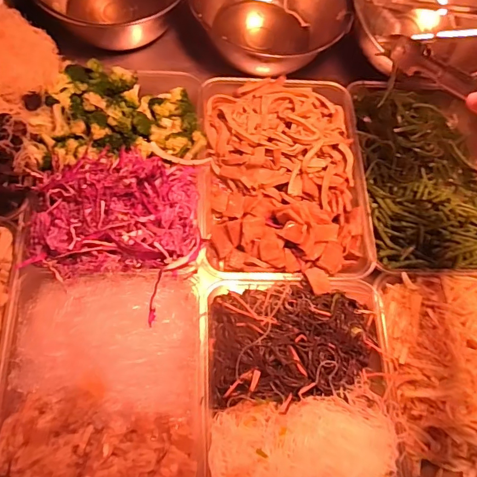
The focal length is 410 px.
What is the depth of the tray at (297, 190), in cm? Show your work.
Opposite edges: (289, 80), (289, 273)
Physical size: about 31.1 cm
Apparent size = 273 - 80 = 193 px
Distance = focal length * physical size / apparent size = 410 * 31.1 / 193 = 66.1 cm
